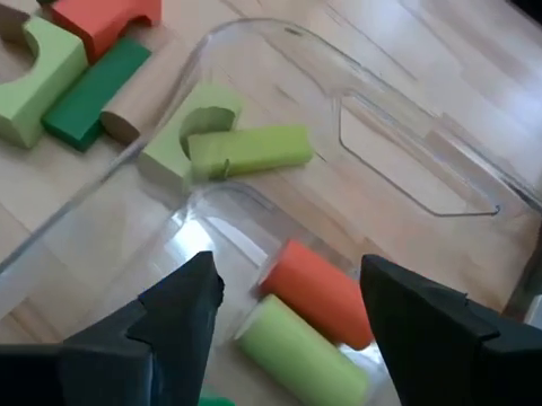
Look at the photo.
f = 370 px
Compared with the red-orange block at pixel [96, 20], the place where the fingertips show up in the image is lower.
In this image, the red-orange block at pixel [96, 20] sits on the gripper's left.
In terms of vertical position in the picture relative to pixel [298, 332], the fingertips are further up.
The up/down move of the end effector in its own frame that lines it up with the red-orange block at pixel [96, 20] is 0.080 m up.
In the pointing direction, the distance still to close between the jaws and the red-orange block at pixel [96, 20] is 0.131 m.
